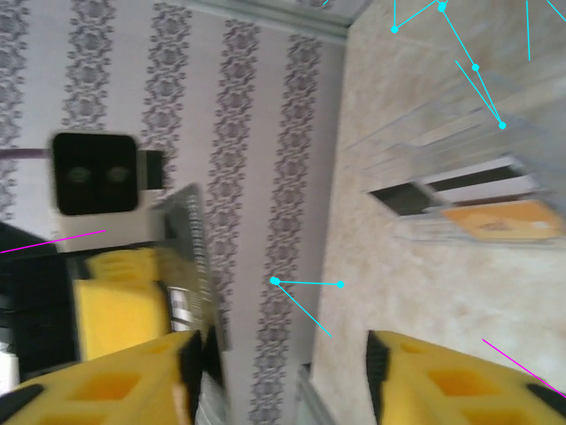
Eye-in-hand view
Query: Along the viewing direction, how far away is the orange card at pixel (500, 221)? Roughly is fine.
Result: around 26 centimeters
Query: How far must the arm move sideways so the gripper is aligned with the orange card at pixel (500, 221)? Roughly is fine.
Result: 16 centimeters right
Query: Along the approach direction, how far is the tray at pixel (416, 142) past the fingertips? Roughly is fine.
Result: around 36 centimeters
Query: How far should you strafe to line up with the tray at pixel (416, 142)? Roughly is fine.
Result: 17 centimeters right
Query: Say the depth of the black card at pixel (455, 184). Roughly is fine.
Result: around 27 centimeters
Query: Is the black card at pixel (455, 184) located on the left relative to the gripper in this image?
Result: no
